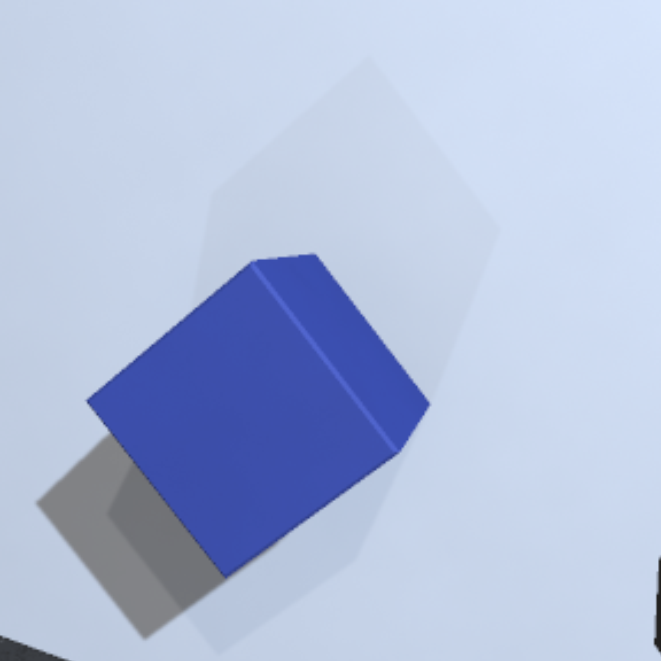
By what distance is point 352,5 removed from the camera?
254 mm

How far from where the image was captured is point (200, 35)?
0.267 meters

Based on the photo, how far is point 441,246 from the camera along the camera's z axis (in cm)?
25.6

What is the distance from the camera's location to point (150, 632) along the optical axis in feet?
0.980

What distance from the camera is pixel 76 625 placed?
0.306m

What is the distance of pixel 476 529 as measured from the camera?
26.4 centimetres

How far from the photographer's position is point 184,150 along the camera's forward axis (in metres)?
0.273

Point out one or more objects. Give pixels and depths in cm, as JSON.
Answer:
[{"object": "cube", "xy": [262, 407], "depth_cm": 21.2}]
